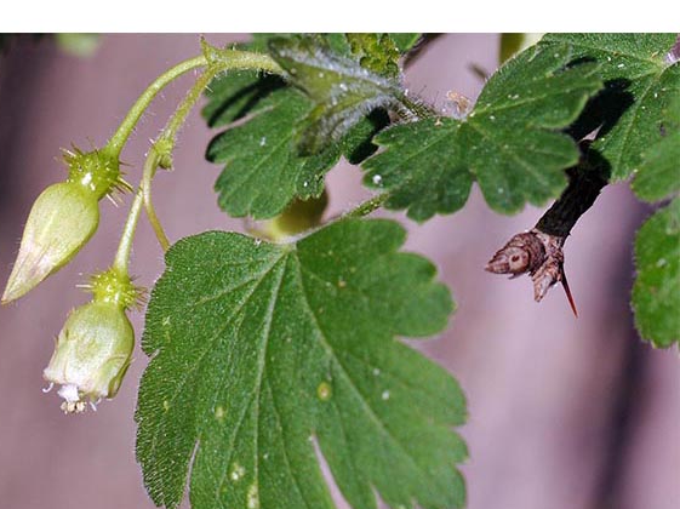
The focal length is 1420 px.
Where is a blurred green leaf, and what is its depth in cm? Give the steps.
Pixel: (490, 142)
Edges: (388, 200), (599, 81)
Apparent size = sqrt((599 - 388)^2 + (200 - 81)^2) = 242 px
True size: about 1.5 cm
Depth = focal length * true size / apparent size = 1420 * 1.5 / 242 = 8.8 cm
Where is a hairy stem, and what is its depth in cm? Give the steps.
Pixel: (181, 115)
Edges: (144, 207), (234, 52)
Apparent size = sqrt((234 - 144)^2 + (207 - 52)^2) = 179 px
True size: about 1.2 cm
Depth = focal length * true size / apparent size = 1420 * 1.2 / 179 = 9.5 cm
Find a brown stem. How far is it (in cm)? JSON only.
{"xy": [553, 232], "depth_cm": 8.8}
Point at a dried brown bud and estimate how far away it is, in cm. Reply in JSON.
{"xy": [518, 256], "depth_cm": 8.6}
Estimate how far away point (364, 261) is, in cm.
8.5
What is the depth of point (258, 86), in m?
0.106
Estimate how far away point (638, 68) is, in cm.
9.4
